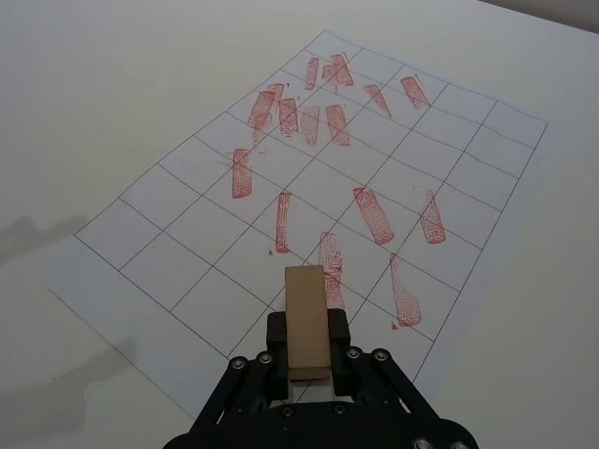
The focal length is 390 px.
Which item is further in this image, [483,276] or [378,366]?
[483,276]

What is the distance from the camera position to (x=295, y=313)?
168mm

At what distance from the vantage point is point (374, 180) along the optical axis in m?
0.223

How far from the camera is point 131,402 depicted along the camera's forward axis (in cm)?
17.9

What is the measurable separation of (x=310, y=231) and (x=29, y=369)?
0.158 metres

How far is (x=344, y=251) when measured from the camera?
0.208m

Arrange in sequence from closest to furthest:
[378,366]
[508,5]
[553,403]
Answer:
[378,366] < [553,403] < [508,5]

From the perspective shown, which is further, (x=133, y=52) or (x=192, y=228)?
(x=133, y=52)

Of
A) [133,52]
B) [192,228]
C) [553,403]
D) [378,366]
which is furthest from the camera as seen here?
[133,52]

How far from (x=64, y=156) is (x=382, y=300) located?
0.216 m

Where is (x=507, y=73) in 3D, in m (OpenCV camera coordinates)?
(0.140, -0.102, 0.259)

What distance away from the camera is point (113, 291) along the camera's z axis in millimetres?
201

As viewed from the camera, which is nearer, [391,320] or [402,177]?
[391,320]

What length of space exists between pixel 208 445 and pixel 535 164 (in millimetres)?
223

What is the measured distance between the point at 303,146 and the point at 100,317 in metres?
0.147

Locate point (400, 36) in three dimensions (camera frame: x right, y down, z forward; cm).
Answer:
(7.4, -13.7, 28.0)

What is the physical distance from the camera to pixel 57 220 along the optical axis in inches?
8.82

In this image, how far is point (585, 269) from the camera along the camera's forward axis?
0.642 ft

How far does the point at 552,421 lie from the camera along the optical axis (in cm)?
16.9

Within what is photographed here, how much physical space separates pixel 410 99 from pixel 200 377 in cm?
20.7

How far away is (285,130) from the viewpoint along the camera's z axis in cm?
24.2

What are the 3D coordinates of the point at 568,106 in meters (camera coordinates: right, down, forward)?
(0.171, -0.075, 0.244)

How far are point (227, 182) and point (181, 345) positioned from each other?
0.094 metres
